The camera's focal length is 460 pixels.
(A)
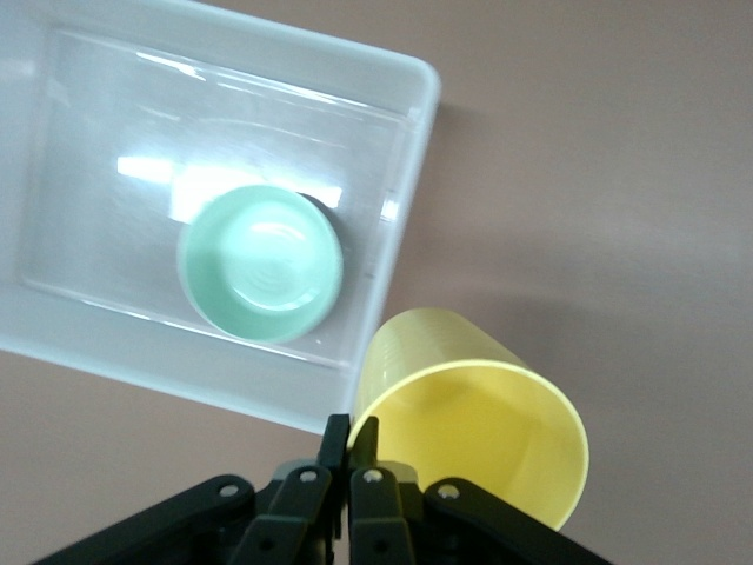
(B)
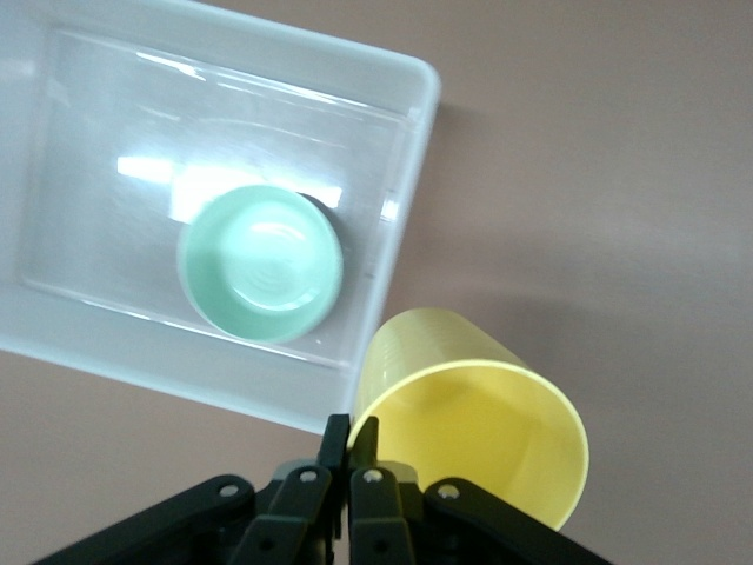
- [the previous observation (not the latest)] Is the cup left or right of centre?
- Left.
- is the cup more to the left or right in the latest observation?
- Left.
